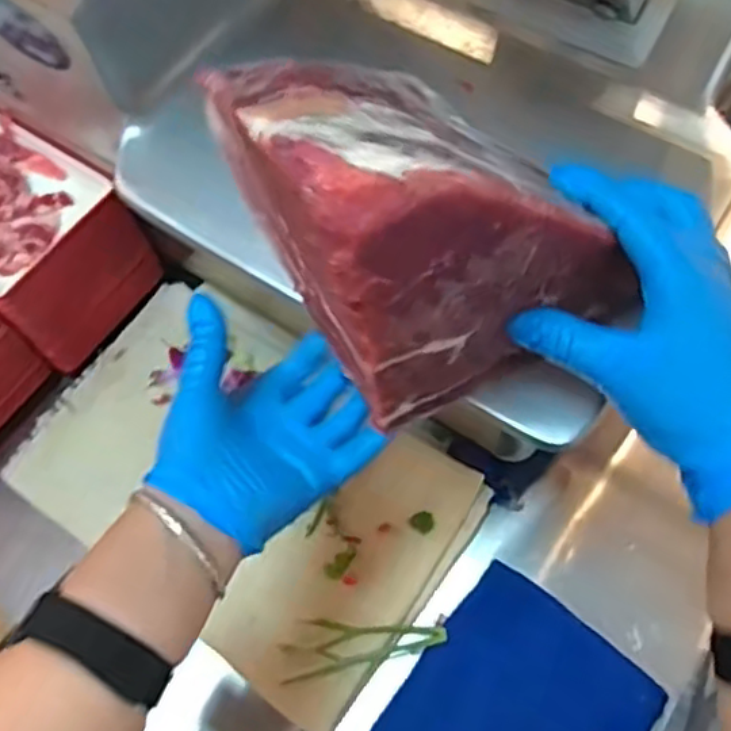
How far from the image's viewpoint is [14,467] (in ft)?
2.143

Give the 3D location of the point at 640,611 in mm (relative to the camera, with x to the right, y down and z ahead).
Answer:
(199, 177, 571)

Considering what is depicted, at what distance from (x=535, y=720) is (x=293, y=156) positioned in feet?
1.355

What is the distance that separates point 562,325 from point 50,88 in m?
0.495

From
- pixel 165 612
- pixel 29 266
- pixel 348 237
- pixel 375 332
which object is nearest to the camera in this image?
pixel 348 237

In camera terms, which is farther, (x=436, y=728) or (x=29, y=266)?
(x=29, y=266)

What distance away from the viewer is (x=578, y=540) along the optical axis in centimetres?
60.4

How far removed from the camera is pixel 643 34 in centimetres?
49.2

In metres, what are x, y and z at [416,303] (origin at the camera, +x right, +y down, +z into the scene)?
(0.021, -0.025, 0.324)

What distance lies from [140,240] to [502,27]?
1.122 ft

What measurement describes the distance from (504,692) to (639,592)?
0.413 feet

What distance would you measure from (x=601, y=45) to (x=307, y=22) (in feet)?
0.656

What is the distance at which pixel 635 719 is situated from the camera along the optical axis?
1.719 feet

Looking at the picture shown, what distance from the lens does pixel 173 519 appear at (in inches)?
15.52

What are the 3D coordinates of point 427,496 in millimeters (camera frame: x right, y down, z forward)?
(48, 99, 611)

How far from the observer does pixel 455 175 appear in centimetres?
27.9

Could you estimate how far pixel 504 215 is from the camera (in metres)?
0.302

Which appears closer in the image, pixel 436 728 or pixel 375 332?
pixel 375 332

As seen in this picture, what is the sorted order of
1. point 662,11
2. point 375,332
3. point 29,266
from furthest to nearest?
1. point 29,266
2. point 662,11
3. point 375,332

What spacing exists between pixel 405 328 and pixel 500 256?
49 mm

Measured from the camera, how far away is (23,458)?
65.6 centimetres

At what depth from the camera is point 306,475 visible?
449mm
